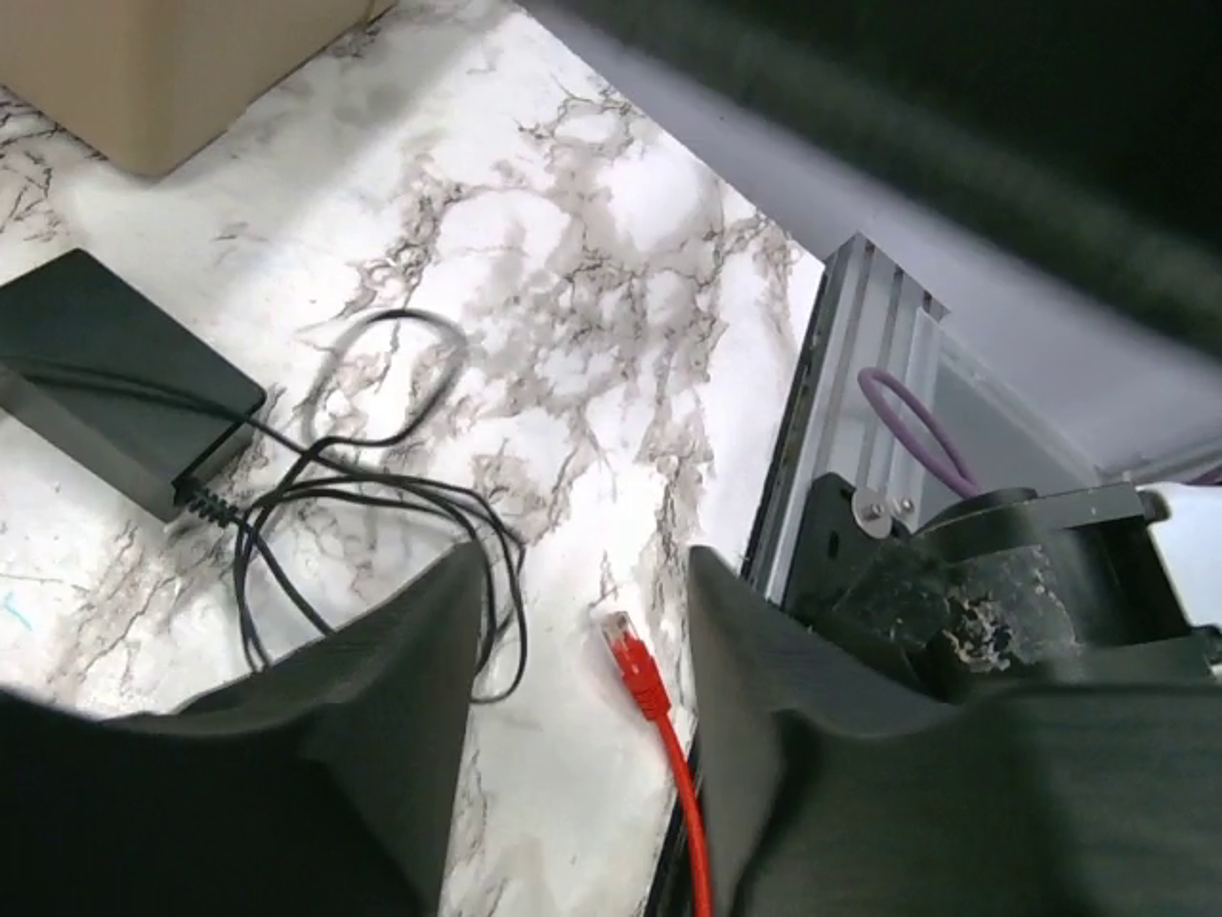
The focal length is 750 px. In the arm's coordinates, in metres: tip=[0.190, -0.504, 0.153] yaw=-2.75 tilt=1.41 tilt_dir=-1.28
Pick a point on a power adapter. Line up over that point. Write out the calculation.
Power adapter: pixel (69, 314)
Going straight down, the gripper lands at: (391, 694)
Error right in the picture ≈ -0.117 m
Error up in the picture ≈ 0.087 m
Picture right, in the arm's axes = (cos(yaw), sin(yaw)) = (cos(-2.75), sin(-2.75)) = (-0.924, -0.382)
Picture up, in the arm's axes = (-sin(yaw), cos(yaw)) = (0.382, -0.924)
Move = error right · picture right + error up · picture up = -0.117 · (-0.924, -0.382) + 0.087 · (0.382, -0.924) = (0.141, -0.036) m
Target = tip + move = (0.190, -0.504) + (0.141, -0.036) = (0.331, -0.540) m
Length of the move = √(0.141² + (-0.036)²) = 0.146 m
Lined up before the move (within 0.02 m)? 0.146 ≥ 0.02, so no
